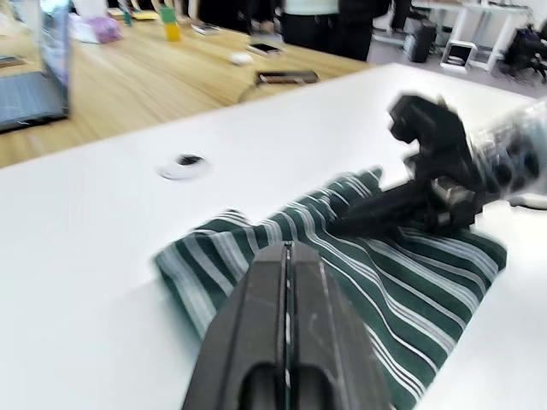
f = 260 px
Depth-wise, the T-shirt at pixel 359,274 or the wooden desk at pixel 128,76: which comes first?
T-shirt
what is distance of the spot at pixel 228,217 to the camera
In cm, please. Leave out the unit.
21.3
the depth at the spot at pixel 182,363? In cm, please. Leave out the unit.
15.0
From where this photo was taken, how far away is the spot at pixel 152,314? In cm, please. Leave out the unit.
16.9
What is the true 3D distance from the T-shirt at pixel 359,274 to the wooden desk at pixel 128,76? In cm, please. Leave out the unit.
60.5
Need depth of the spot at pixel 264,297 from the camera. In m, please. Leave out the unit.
0.066
